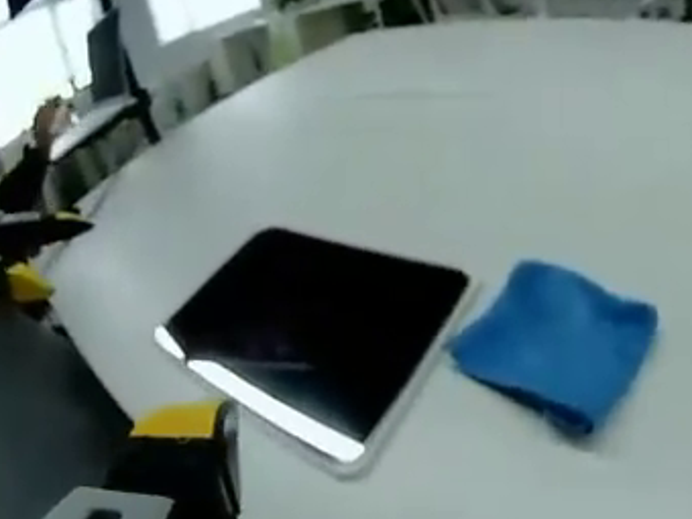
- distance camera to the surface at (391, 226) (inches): 14.8
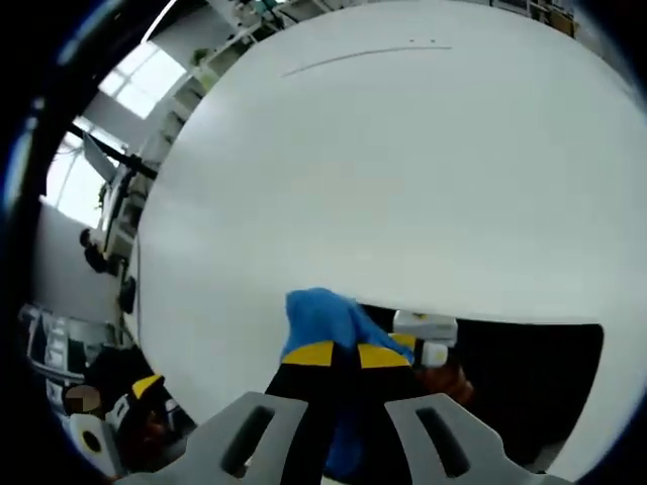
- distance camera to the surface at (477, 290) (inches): 4.6
